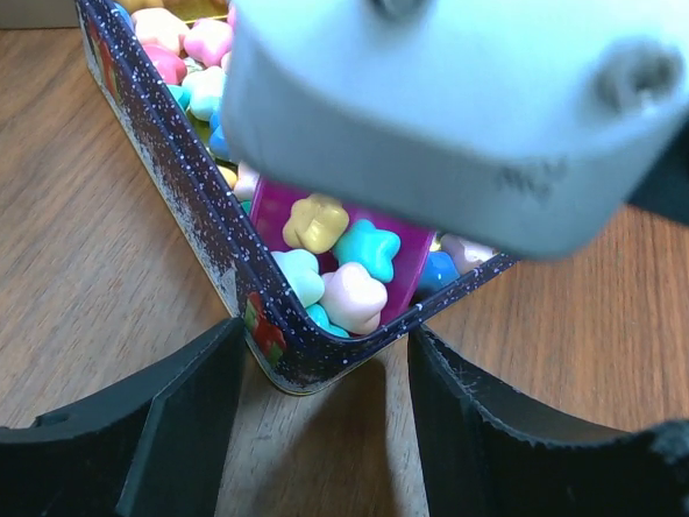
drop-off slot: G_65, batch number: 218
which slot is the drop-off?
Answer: G_65
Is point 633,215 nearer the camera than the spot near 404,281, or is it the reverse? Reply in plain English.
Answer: The spot near 404,281 is closer.
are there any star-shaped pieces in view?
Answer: yes, there are several
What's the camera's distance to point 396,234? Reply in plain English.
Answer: Approximately 15 centimetres.
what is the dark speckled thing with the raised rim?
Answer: it's an open box or tin holding small colorful pieces.
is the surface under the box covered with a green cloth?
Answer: no, it's bare wood grain
